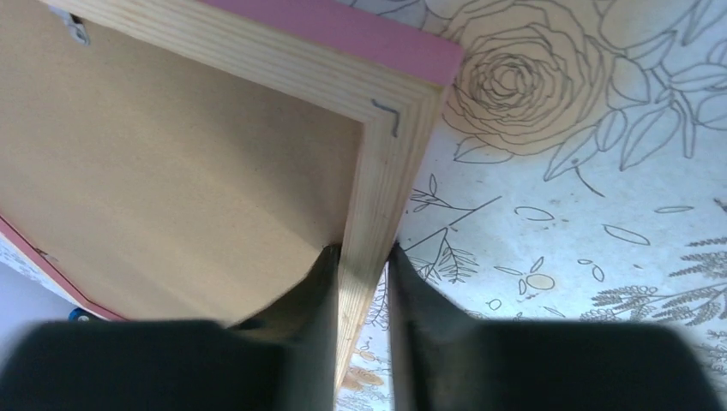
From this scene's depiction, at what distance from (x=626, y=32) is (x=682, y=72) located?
0.014 meters

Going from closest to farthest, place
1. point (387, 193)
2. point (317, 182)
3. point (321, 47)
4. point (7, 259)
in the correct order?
1. point (321, 47)
2. point (387, 193)
3. point (317, 182)
4. point (7, 259)

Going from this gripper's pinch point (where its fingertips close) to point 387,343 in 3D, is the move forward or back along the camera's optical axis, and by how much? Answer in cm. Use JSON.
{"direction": "forward", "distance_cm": 7.2}

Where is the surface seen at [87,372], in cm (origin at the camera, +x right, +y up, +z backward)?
(-2.4, -1.4, -3.1)

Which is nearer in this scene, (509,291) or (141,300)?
(509,291)

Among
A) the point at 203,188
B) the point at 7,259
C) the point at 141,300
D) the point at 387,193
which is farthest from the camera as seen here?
the point at 7,259

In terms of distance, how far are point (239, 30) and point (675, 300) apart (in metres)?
0.144

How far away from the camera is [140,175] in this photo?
0.542 feet

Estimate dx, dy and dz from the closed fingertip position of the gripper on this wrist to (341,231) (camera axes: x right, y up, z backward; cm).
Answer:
(-0.9, 1.0, 1.1)

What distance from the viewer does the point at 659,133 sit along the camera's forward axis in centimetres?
8.1

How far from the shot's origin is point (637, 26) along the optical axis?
69mm

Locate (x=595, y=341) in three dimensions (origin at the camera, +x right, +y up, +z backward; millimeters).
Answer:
(20, -11, -32)

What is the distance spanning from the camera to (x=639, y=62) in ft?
0.240

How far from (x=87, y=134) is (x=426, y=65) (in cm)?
15.4

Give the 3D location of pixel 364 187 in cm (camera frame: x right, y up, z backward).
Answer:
(-0.1, 0.6, -10.1)

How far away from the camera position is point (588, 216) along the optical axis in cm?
10.3

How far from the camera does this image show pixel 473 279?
14.4cm

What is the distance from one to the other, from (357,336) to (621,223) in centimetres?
12.1

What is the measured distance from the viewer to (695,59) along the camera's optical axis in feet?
0.229

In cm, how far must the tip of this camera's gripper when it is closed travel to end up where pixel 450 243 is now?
3.5

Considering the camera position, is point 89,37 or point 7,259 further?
point 7,259

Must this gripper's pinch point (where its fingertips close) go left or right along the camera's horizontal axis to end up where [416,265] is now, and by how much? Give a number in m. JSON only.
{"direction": "right", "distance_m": 0.021}

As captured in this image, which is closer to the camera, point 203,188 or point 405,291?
point 405,291

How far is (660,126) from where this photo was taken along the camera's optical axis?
3.15 inches

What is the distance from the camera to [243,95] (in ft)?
0.354

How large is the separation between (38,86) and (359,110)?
0.143m

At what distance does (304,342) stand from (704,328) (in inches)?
5.11
